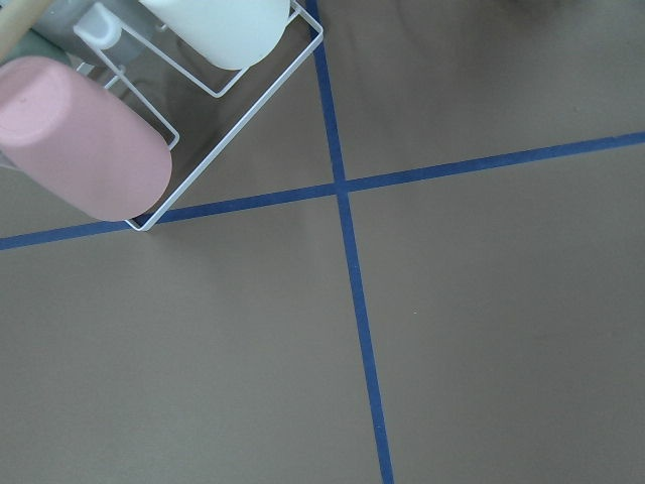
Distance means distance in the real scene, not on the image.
| est. distance pixel (554, 238) to pixel (526, 308) | 6.5 cm. |
| pixel (172, 160) camera distance | 40.6 cm. |
| camera range to pixel (518, 202) | 40.4 cm. |
| pixel (526, 308) depth value | 40.1 cm. |
